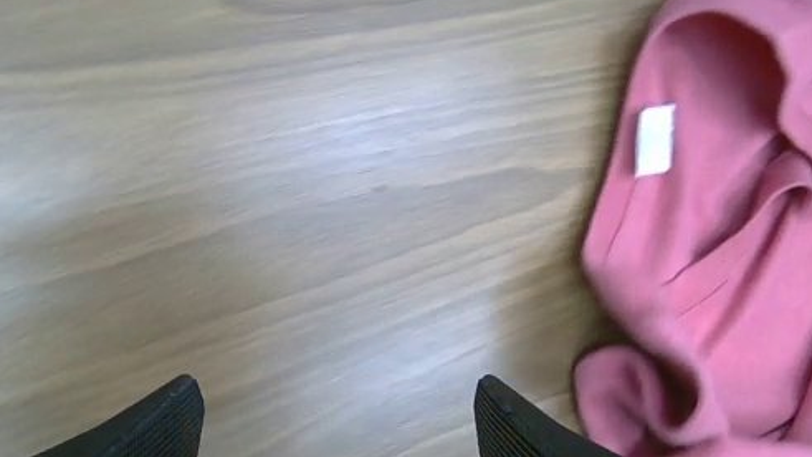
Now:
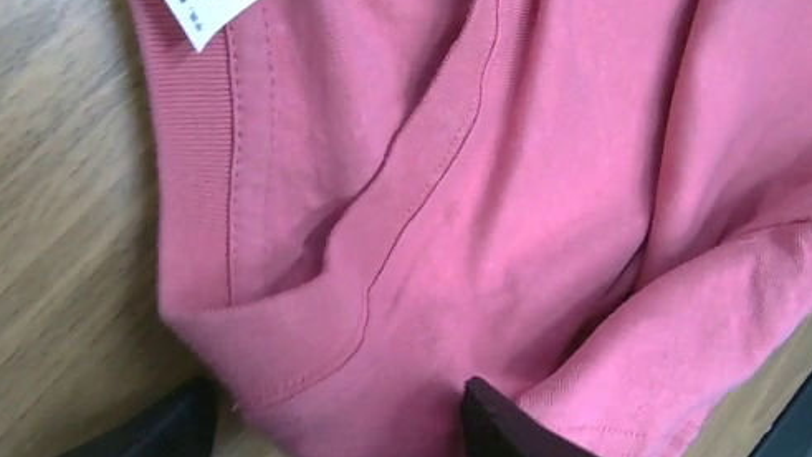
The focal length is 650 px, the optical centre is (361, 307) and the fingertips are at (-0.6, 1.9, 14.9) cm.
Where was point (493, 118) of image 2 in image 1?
[728, 293]
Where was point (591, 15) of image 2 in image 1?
[793, 266]
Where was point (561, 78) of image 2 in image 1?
[769, 290]
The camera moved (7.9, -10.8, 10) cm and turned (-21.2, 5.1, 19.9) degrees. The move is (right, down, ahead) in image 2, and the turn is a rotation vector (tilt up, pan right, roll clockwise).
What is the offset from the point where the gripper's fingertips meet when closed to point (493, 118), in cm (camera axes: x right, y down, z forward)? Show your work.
In image 1: (728, 293)
Lens distortion: small
Without the rotation = (728, 293) rotated by (21.2, -5.1, -19.9) degrees = (622, -79)
Disparity in y = -79 - 118 = -197 px
Pixels from centre = -79 - 307 = -386 px
Depth = (focal length * move down - pixels from centre * move ahead) / disparity = (650 * (-10.8) - (-386) * 10) / (-197) = (-7020 - (-3860)) / (-197) = -3160 / (-197) = 16.0 cm
Right of the camera = (x - centre x) * depth / focal length = (493 - 361) * 16.0 / 650 = 3.2 cm
Down from the camera = (y - centre y) * depth / focal length = (118 - 307) * 16.0 / 650 = -4.7 cm
Offset = (right, down, depth) - fingertips = (3.2, -4.7, 16.0) - (-0.6, 1.9, 14.9) = (3.8, -6.6, 1.1) cm
If I closed now, would that point be between the fingertips? no
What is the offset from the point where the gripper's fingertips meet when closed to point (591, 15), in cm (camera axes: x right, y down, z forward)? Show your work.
In image 1: (793, 266)
Lens distortion: small
Without the rotation = (793, 266) rotated by (21.2, -5.1, -19.9) degrees = (682, -134)
Disparity in y = -134 - 15 = -149 px
Pixels from centre = -134 - 307 = -441 px
Depth = (focal length * move down - pixels from centre * move ahead) / disparity = (650 * (-10.8) - (-441) * 10) / (-149) = (-7020 - (-4410)) / (-149) = -2610 / (-149) = 17.5 cm
Right of the camera = (x - centre x) * depth / focal length = (591 - 361) * 17.5 / 650 = 6.2 cm
Down from the camera = (y - centre y) * depth / focal length = (15 - 307) * 17.5 / 650 = -7.9 cm
Offset = (right, down, depth) - fingertips = (6.2, -7.9, 17.5) - (-0.6, 1.9, 14.9) = (6.8, -9.8, 2.6) cm
If I closed now, would that point be between the fingertips? no
